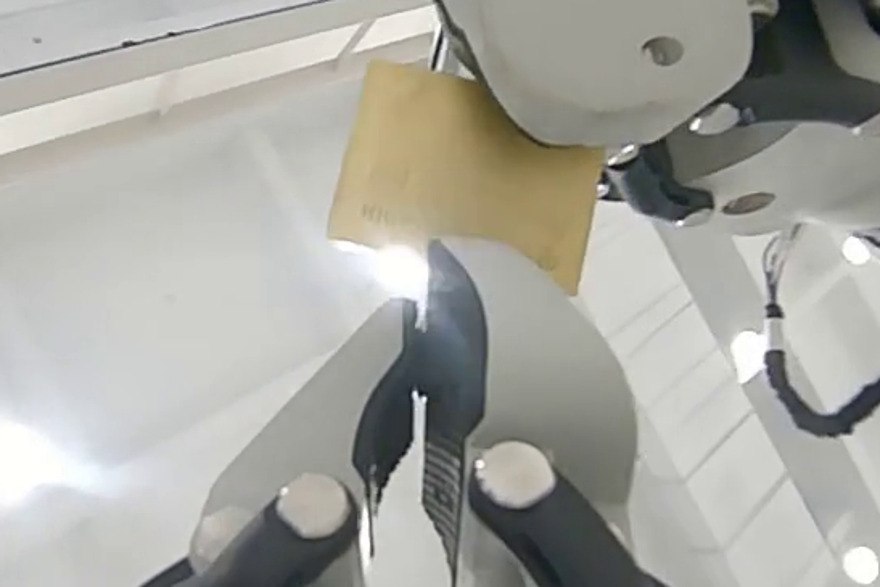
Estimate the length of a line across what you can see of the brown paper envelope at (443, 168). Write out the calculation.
Actual span: about 4.0 cm
Edge pixels: (347, 147), (595, 202)
Span in pixels = sqrt((595 - 347)^2 + (202 - 147)^2) = 254 px
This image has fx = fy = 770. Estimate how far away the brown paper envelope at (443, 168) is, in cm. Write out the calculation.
Distance = focal length * actual span / span in pixels = 770 * 4.0 / 254 = 12.1 cm
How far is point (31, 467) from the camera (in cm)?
269.3
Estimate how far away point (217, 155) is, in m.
3.42
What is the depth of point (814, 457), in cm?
426.7
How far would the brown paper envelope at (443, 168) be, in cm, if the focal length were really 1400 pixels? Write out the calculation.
Distance = focal length * actual span / span in pixels = 1400 * 4.0 / 254 = 22.0 cm
